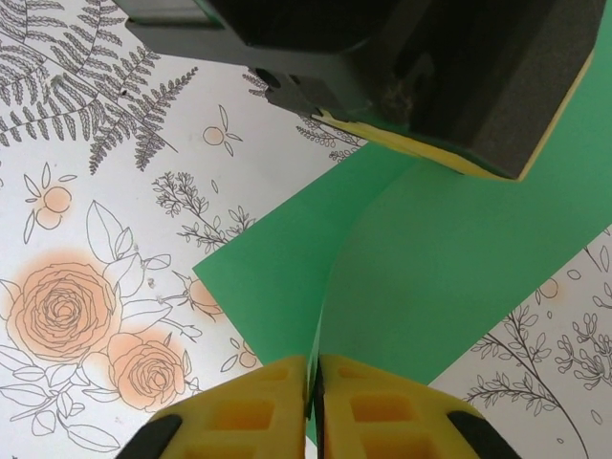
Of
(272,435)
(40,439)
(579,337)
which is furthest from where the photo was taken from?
(579,337)

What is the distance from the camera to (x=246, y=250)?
0.489 feet

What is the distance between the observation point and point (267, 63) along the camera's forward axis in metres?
0.058

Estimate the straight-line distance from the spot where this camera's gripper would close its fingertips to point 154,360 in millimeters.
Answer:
83

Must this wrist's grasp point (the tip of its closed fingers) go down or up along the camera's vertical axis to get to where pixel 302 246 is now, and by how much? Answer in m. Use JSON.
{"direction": "up", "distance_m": 0.029}

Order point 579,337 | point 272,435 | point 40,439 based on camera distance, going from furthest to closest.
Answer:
point 579,337 > point 40,439 > point 272,435

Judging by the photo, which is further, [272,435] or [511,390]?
[511,390]

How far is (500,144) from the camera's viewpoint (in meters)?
0.067

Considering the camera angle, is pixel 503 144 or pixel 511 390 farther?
pixel 511 390

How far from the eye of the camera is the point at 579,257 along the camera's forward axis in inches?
6.56

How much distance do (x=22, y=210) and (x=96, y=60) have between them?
2.69 inches

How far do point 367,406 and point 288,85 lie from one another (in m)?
0.064

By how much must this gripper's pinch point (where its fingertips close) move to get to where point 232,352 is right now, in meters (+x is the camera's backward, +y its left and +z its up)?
(-0.056, 0.032, -0.014)

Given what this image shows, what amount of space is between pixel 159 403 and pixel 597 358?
18.8 centimetres

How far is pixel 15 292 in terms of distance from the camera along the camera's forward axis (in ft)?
0.472

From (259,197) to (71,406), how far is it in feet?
0.357

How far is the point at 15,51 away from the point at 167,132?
70 mm

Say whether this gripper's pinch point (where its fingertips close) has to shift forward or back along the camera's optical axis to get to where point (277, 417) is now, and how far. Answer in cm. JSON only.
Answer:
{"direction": "back", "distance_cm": 3.1}

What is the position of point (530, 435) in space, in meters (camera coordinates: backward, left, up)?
(-0.158, -0.095, -0.088)

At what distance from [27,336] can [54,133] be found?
0.266 ft

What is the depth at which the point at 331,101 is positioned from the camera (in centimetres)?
6.0

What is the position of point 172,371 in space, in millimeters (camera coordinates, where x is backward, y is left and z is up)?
(-147, 54, -56)

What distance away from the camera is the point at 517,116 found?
6.6cm

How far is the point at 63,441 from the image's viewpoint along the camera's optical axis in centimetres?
14.0

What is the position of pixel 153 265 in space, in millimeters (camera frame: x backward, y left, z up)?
(-150, 62, -14)

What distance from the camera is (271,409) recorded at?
0.225ft
